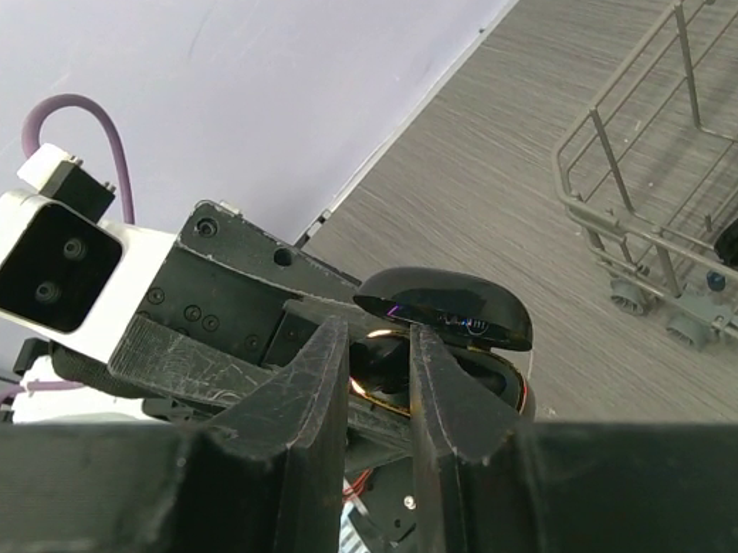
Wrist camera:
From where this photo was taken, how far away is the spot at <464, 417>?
8.4 cm

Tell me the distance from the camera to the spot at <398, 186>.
62.5 cm

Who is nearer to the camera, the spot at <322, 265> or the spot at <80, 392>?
The spot at <322, 265>

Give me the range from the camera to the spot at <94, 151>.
56.3 cm

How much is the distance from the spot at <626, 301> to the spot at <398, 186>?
29.1 cm

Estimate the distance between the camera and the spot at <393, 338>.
15.6 cm

